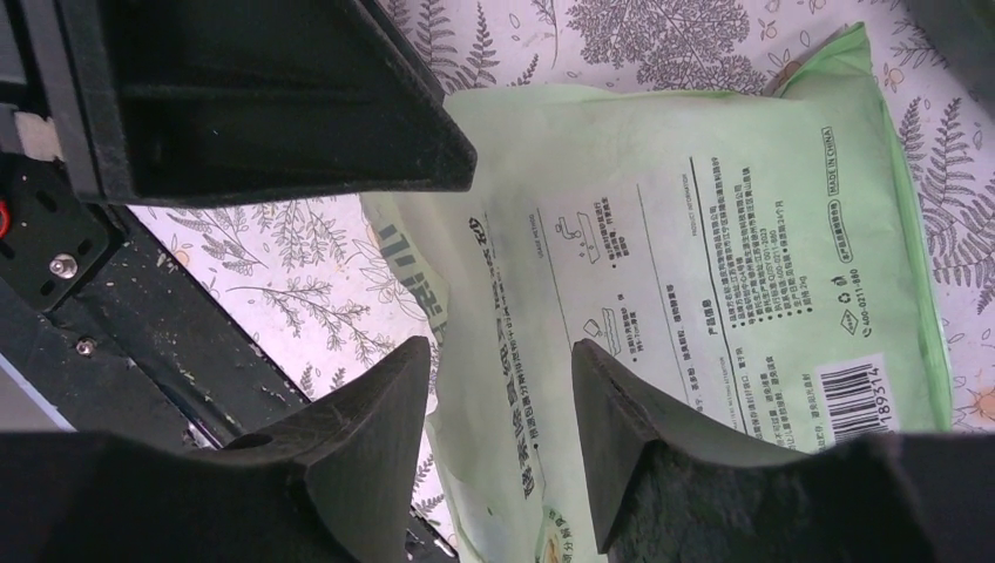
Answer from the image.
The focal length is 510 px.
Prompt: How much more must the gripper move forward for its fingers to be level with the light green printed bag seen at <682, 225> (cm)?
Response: 9.1 cm along the approach axis.

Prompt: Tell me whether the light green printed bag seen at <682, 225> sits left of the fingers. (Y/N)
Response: N

